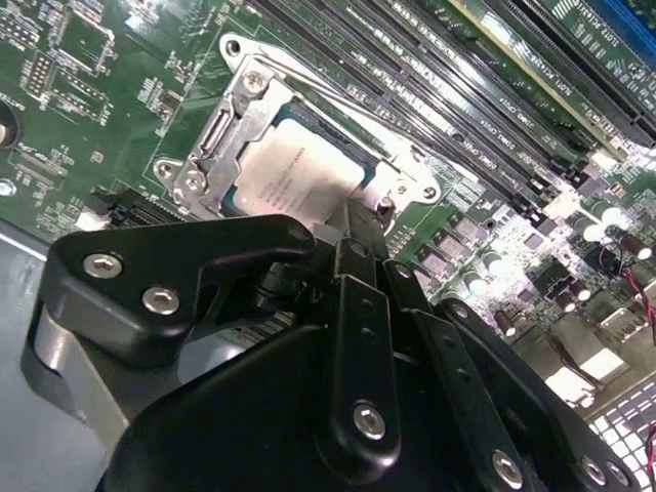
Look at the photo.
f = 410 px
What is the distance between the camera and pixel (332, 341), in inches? 3.1 inches
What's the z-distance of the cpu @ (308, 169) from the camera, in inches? 6.3 inches
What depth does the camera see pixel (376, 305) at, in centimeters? 9.4 centimeters
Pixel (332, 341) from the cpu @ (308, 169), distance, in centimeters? 9.4 centimeters
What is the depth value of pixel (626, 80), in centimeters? 15.0 centimeters
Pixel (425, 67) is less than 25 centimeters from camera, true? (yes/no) yes
